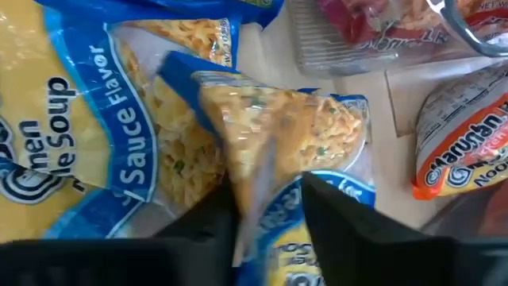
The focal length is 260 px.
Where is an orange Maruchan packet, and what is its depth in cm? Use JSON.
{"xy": [463, 118], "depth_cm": 16.1}
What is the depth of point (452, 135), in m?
0.163
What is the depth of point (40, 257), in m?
0.034
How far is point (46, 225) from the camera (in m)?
0.104
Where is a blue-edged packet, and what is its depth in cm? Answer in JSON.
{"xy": [99, 130], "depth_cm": 10.4}
